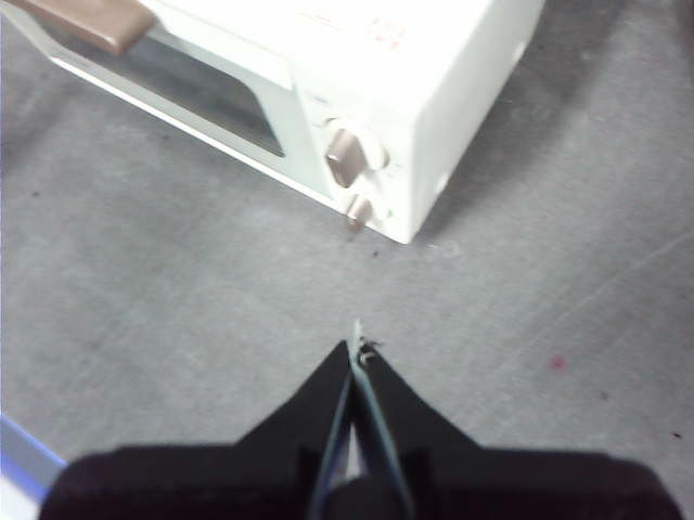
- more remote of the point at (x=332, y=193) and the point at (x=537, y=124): The point at (x=537, y=124).
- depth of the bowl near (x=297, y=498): No bowl visible.
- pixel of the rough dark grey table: (x=196, y=294)
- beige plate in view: N.
